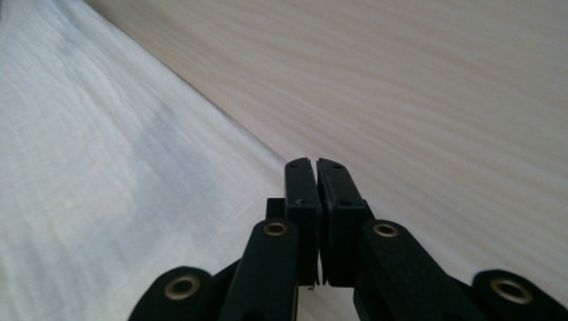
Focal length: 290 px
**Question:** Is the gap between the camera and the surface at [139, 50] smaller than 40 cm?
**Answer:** yes

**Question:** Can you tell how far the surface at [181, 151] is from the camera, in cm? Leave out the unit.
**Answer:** 17.7

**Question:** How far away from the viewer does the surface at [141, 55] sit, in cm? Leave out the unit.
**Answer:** 23.0

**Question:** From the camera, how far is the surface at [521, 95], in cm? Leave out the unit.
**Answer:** 18.2

